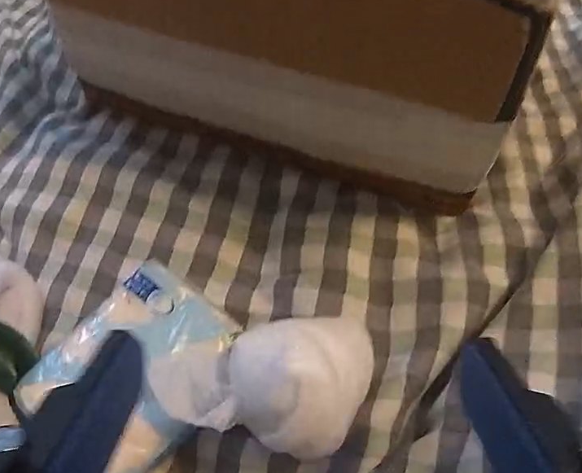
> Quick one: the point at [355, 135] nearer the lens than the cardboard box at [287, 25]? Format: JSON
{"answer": false}
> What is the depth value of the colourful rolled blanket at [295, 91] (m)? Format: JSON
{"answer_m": null}
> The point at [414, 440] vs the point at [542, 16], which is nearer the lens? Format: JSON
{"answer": "point at [542, 16]"}
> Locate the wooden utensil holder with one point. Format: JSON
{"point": null}
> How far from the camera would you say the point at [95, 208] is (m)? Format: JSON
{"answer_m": 0.212}
